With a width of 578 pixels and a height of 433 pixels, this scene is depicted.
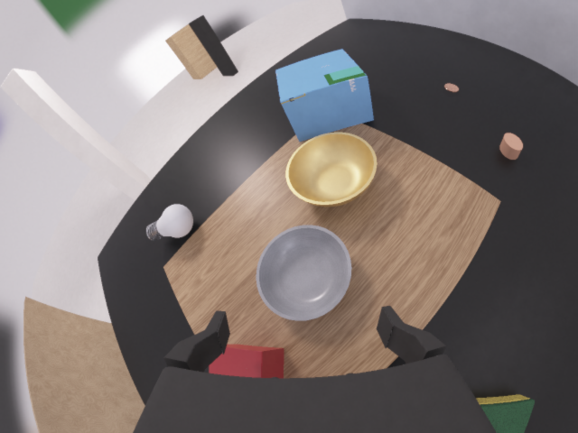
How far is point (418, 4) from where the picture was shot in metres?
0.333

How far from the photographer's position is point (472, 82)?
0.243 metres

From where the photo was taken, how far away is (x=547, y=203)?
135 mm

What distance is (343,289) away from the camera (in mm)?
170

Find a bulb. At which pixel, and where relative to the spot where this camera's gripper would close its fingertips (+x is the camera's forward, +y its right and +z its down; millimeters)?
[171, 223], offset (120, -158, -63)

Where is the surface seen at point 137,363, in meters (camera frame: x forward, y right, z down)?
(0.225, -0.214, 0.209)

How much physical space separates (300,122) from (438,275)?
0.753 feet

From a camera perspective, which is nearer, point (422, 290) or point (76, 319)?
point (422, 290)

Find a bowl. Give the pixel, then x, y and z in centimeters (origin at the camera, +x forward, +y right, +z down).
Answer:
[303,272], at (20.9, 1.4, 5.3)

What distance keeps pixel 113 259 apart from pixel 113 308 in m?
0.102

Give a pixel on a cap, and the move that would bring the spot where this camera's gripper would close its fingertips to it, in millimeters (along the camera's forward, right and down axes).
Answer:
[510,146], offset (25, 243, -151)

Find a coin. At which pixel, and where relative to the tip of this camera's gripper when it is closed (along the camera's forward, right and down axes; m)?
[451,87], offset (0.112, 0.240, -0.270)

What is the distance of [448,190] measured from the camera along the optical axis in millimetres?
194

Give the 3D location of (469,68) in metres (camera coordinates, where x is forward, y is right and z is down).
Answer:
(0.260, 0.328, -0.270)

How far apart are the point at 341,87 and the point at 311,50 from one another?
33.2 centimetres

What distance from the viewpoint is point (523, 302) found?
4.61 inches

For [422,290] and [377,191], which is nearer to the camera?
[422,290]

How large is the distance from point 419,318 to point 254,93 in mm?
466

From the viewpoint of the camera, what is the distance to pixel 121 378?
0.349 m

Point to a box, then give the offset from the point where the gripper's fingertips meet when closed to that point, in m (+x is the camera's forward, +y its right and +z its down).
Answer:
(324, 94), offset (0.096, 0.030, -0.212)

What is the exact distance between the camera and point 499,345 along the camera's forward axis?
0.112 m

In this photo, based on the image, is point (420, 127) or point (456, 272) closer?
point (456, 272)
